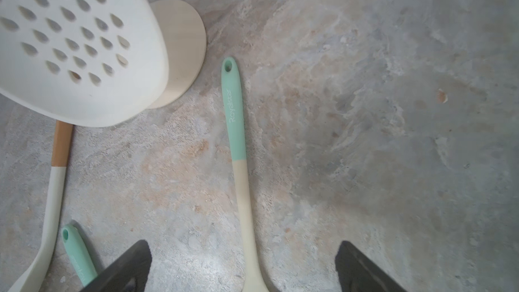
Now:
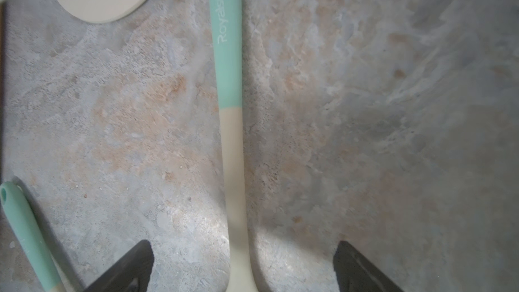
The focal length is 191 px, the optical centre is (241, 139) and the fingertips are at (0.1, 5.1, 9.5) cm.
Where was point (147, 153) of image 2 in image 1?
[181, 193]
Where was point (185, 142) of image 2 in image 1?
[209, 183]
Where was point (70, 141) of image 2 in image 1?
[121, 189]
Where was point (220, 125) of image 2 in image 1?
[233, 171]
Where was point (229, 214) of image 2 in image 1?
[241, 231]
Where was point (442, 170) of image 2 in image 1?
[367, 189]
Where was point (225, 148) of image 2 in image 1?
[237, 186]
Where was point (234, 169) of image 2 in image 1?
[243, 199]
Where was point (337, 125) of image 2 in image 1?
[304, 166]
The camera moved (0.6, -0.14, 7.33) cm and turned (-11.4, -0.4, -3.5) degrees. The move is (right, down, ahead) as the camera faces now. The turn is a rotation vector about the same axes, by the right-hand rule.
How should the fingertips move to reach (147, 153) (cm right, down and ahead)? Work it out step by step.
Match in image 1: (181, 193)
Lens distortion: small
Without the rotation = (181, 193) rotated by (11.4, 0.4, 3.5) degrees = (182, 150)
Disparity in x = 182 - 147 = 35 px
Pixels from centre = 182 - 241 = -59 px
Depth = (focal length × move right - pixels from centre × move ahead) / disparity = (191 × 0.6 - (-59) × 7.33) / 35 = (114.6 - (-432.47)) / 35 = 547.07 / 35 = 15.6 cm
Right of the camera = (x - centre x) × depth / focal length = (147 - 241) × 15.6 / 191 = -7.7 cm
Down from the camera = (y - centre y) × depth / focal length = (153 - 139) × 15.6 / 191 = 1.1 cm
Offset = (right, down, depth) - fingertips = (-7.7, 1.1, 15.6) - (0.1, 5.1, 9.5) = (-7.8, -4.0, 6.1) cm
Between the fingers? no
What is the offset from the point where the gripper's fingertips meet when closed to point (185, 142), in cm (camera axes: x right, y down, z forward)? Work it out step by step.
Match in image 1: (209, 183)
Lens distortion: small
Without the rotation = (209, 183) rotated by (11.4, 0.4, 3.5) degrees = (210, 142)
Disparity in x = 210 - 185 = 25 px
Pixels from centre = 210 - 241 = -31 px
Depth = (focal length × move right - pixels from centre × move ahead) / disparity = (191 × 0.6 - (-31) × 7.33) / 25 = (114.6 - (-227.23)) / 25 = 341.83 / 25 = 13.7 cm
Right of the camera = (x - centre x) × depth / focal length = (185 - 241) × 13.7 / 191 = -4.0 cm
Down from the camera = (y - centre y) × depth / focal length = (142 - 139) × 13.7 / 191 = 0.2 cm
Offset = (right, down, depth) - fingertips = (-4.0, 0.2, 13.7) - (0.1, 5.1, 9.5) = (-4.1, -4.9, 4.2) cm
Between the fingers? no
